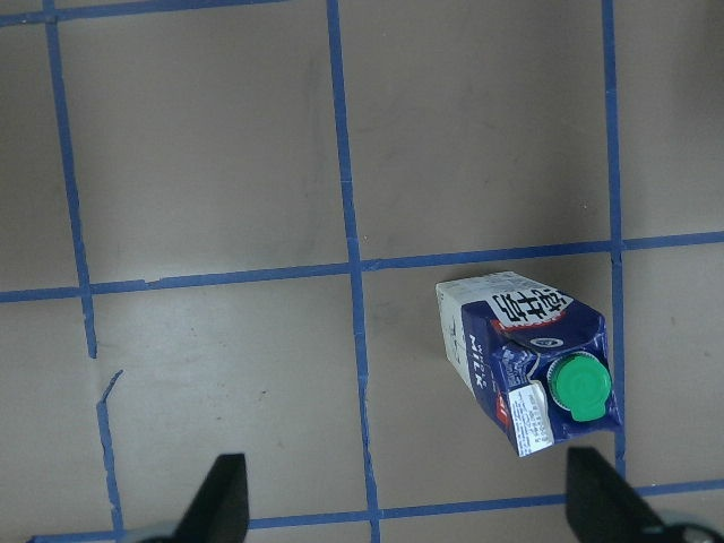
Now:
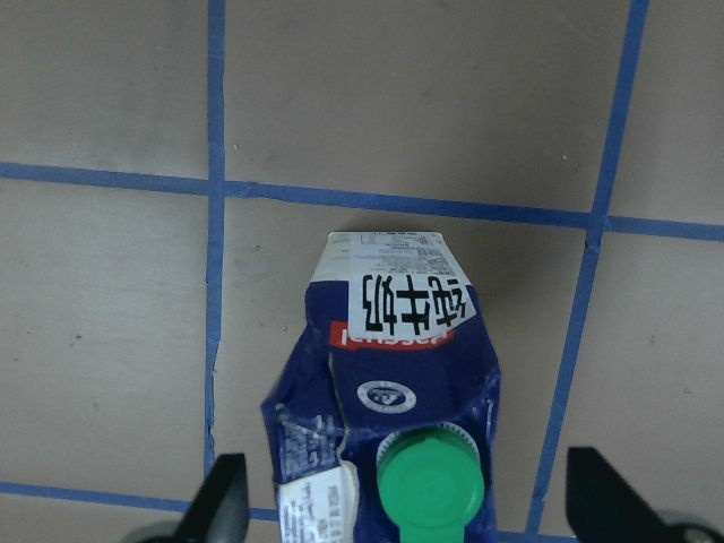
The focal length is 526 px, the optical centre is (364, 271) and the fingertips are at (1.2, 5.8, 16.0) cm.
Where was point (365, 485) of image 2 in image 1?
[546, 391]
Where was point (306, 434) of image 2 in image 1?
[512, 367]
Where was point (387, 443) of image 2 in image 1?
[553, 366]
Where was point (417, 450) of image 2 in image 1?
[572, 364]
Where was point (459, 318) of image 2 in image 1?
[563, 305]
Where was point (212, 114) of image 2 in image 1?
[347, 219]
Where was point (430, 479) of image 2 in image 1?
[581, 378]
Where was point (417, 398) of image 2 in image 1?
[563, 340]
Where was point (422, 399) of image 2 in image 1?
[566, 340]
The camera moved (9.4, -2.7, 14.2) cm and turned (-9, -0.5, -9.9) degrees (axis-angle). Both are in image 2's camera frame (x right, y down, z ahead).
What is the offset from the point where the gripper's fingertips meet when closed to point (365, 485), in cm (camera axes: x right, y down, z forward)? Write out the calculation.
Same point in image 1: (546, 391)
Lens distortion: small
Without the rotation = (546, 391) rotated by (9, 0.5, 9.9) degrees = (530, 336)
Parallax in x = 530 - 365 = 165 px
Pixels from centre = 530 - 364 = 166 px
Depth = (focal length * move right - pixels from centre * move ahead) / parallax = (526 * 9.4 - 166 * 14.2) / 165 = (4944.4 - 2357.2) / 165 = 2587.2 / 165 = 15.7 cm
Right of the camera = (x - centre x) * depth / focal length = (365 - 364) * 15.7 / 526 = 0.0 cm
Down from the camera = (y - centre y) * depth / focal length = (485 - 271) * 15.7 / 526 = 6.4 cm
From the fingertips = (right, down, depth) - fingertips = (0.0, 6.4, 15.7) - (1.2, 5.8, 16.0) = (-1.2, 0.6, -0.3) cm
Is that point where the fingertips would close? yes
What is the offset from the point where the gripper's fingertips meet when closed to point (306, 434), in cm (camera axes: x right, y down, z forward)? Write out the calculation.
Same point in image 1: (512, 367)
Lens distortion: small
Without the rotation = (512, 367) rotated by (9, 0.5, 9.9) degrees = (503, 308)
Parallax in x = 503 - 306 = 197 px
Pixels from centre = 503 - 364 = 139 px
Depth = (focal length * move right - pixels from centre * move ahead) / parallax = (526 * 9.4 - 139 * 14.2) / 197 = (4944.4 - 1973.8) / 197 = 2970.6 / 197 = 15.1 cm
Right of the camera = (x - centre x) * depth / focal length = (306 - 364) * 15.1 / 526 = -1.7 cm
Down from the camera = (y - centre y) * depth / focal length = (434 - 271) * 15.1 / 526 = 4.7 cm
From the fingertips = (right, down, depth) - fingertips = (-1.7, 4.7, 15.1) - (1.2, 5.8, 16.0) = (-2.9, -1.1, -0.9) cm
Is that point where the fingertips would close? maybe
